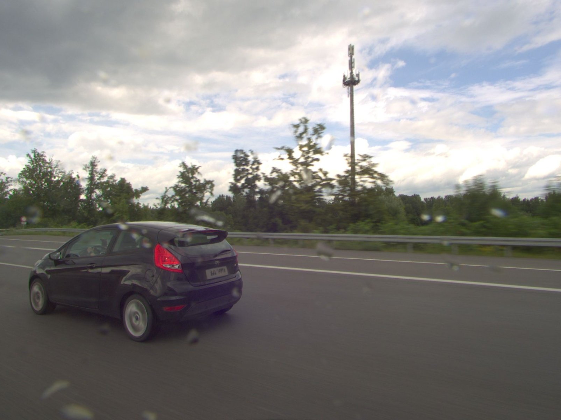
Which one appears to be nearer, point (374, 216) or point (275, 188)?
point (374, 216)

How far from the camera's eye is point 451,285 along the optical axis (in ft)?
26.3

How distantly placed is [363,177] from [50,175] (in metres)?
59.1

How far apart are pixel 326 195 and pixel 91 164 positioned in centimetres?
4549

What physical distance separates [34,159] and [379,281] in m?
70.3

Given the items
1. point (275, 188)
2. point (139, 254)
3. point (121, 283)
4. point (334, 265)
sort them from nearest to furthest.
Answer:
point (121, 283)
point (139, 254)
point (334, 265)
point (275, 188)

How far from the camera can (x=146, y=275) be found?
13.6 ft

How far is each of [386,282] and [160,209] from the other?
37973 mm

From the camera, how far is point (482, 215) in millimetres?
19161

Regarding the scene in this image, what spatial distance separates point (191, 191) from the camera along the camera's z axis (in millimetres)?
37570

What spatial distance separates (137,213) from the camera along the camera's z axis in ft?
201

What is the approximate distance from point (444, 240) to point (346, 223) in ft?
32.6

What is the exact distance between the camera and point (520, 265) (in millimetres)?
11614

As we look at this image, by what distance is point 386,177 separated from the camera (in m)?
27.7

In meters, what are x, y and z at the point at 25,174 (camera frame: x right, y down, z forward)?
(-43.29, -5.87, 57.79)

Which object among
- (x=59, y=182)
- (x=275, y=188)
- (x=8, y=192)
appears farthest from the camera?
(x=8, y=192)

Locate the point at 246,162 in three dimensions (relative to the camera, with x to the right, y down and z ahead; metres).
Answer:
(-3.08, -4.14, 31.11)

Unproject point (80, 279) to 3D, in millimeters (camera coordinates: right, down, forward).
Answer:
(-2791, 927, 4732)

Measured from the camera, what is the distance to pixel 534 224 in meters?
16.9

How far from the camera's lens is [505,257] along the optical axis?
1492 centimetres

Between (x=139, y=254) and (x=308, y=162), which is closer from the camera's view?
(x=139, y=254)

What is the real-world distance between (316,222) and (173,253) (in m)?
21.7

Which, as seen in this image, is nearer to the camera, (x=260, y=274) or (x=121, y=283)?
(x=260, y=274)
